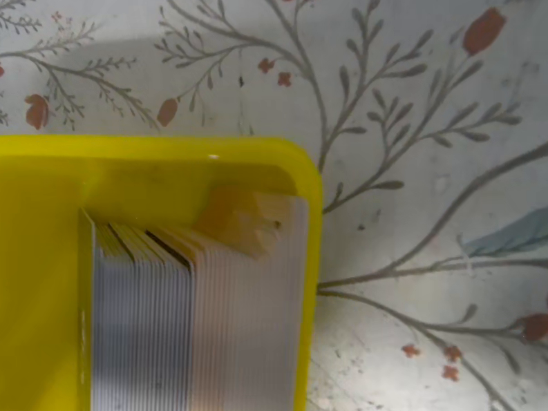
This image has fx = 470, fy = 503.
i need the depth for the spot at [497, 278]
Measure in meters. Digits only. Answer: 0.131
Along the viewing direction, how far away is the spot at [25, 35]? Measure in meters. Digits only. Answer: 0.156
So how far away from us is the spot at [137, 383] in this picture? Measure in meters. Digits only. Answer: 0.105
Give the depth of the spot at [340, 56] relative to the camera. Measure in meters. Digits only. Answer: 0.135
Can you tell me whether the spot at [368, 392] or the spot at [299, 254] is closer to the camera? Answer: spot at [299, 254]
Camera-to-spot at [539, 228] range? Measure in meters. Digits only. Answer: 0.128
